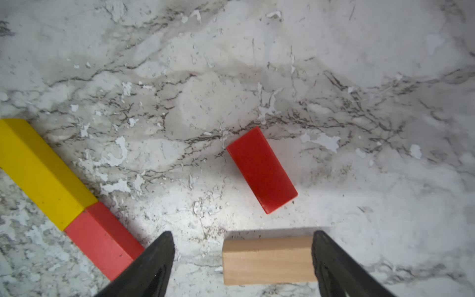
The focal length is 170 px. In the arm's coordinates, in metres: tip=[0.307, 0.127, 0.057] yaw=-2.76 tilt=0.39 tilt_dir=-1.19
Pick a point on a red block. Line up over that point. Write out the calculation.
Red block: at (251, 153)
Where the gripper would land: (239, 204)
Offset right in the image ≈ 0.008 m
Offset up in the image ≈ 0.045 m
Image right, in the arm's axes = (cos(yaw), sin(yaw)) = (cos(-2.76), sin(-2.76)) = (-0.928, -0.372)
Image up, in the arm's axes = (-sin(yaw), cos(yaw)) = (0.372, -0.928)
Move = offset right · image right + offset up · image up = 0.008 · (-0.928, -0.372) + 0.045 · (0.372, -0.928) = (0.009, -0.045) m
New position = tip + move = (0.307, 0.127) + (0.009, -0.045) = (0.316, 0.082) m
Distance to move = √(0.009² + (-0.045)²) = 0.046 m
Lined up before the move (within 0.02 m)? 0.046 ≥ 0.02, so no
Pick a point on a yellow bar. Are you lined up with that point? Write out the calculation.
Yellow bar: at (57, 196)
Where the gripper would land: (239, 204)
Offset right in the image ≈ -0.147 m
Offset up in the image ≈ 0.009 m
Image right, in the arm's axes = (cos(yaw), sin(yaw)) = (cos(-2.76), sin(-2.76)) = (-0.928, -0.372)
Image up, in the arm's axes = (-sin(yaw), cos(yaw)) = (0.372, -0.928)
Move = offset right · image right + offset up · image up = -0.147 · (-0.928, -0.372) + 0.009 · (0.372, -0.928) = (0.140, 0.046) m
New position = tip + move = (0.307, 0.127) + (0.140, 0.046) = (0.447, 0.173) m
Distance to move = √(0.140² + 0.046²) = 0.147 m
Lined up (within 0.02 m)? 0.147 ≥ 0.02, so no
